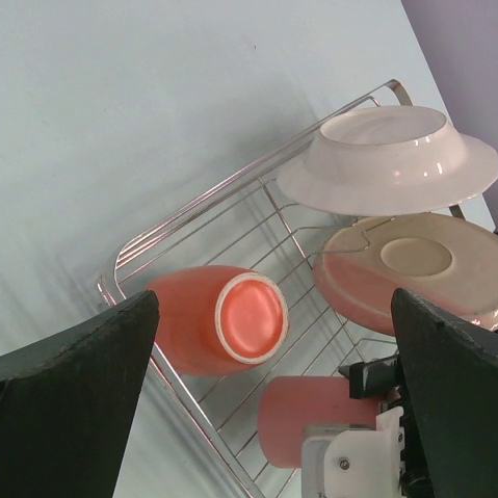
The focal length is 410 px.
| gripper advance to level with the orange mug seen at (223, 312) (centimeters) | 4.8 |
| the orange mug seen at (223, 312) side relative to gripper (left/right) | left |
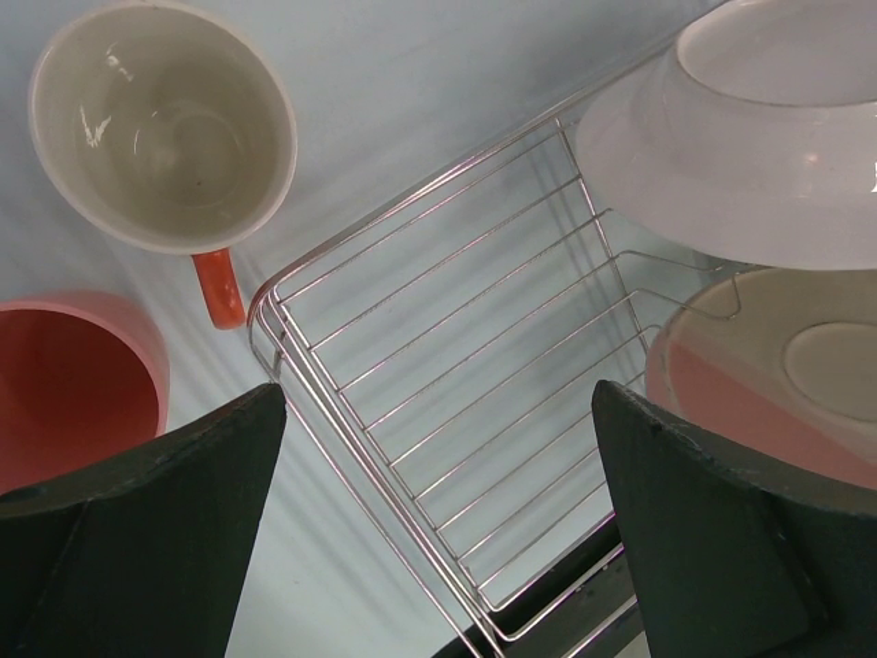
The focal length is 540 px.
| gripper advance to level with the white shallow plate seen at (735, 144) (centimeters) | 11.5 |
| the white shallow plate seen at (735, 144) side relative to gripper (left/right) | right |
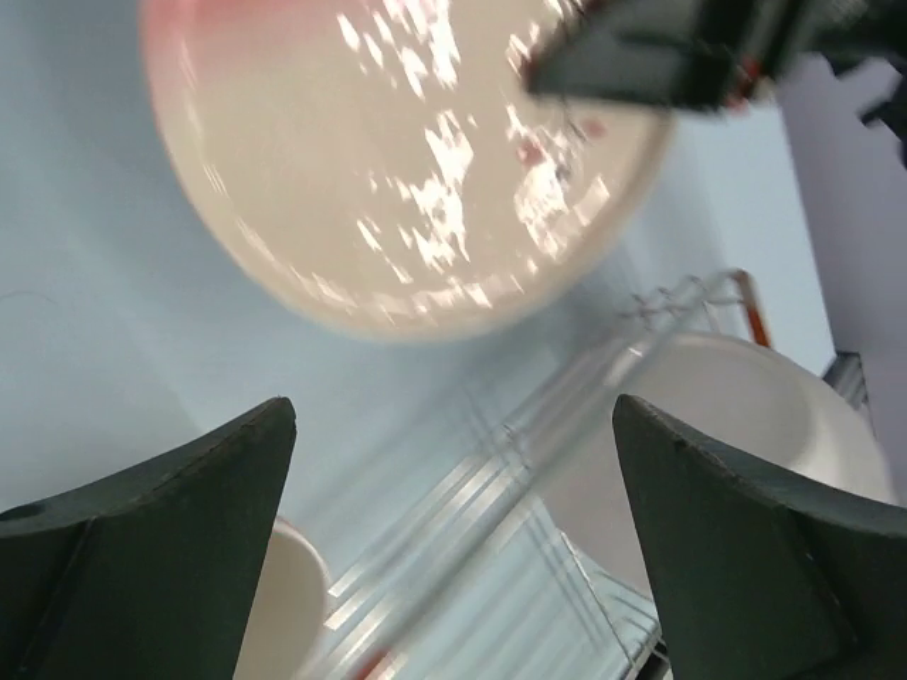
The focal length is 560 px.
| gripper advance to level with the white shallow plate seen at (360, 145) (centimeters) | 10.2 |
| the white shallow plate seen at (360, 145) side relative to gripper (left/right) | left |
